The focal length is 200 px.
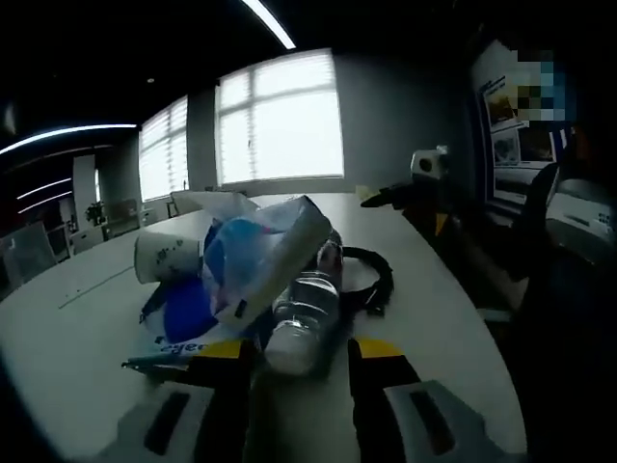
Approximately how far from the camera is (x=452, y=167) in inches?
10.62

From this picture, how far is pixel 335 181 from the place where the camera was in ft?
7.200

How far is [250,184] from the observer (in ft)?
8.348

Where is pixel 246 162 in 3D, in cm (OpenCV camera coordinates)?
(-77.5, -110.2, 250.3)

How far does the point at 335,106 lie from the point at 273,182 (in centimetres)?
122.1

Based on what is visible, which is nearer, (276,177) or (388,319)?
(388,319)

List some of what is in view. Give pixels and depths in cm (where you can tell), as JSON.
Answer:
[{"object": "clear plastic bottle", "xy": [304, 309]}, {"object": "white table", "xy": [439, 333], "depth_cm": 14.1}, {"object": "black cable coil", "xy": [371, 280]}, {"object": "blue-and-white plastic bag", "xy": [255, 251], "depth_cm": 11.9}, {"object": "paper cup", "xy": [164, 258], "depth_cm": 19.8}]

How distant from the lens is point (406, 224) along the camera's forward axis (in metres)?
0.523

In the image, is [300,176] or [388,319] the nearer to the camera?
[388,319]

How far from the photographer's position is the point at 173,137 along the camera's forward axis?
2.720m

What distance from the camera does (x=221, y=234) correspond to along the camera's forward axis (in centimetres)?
12.5

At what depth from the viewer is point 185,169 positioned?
2816 mm

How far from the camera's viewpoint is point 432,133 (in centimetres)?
162.2

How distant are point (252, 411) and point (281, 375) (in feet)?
0.120

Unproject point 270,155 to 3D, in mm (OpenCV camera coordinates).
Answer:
(-426, -1124, 2382)

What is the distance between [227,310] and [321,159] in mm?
2352

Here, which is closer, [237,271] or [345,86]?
[237,271]

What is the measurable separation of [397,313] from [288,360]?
0.126 m
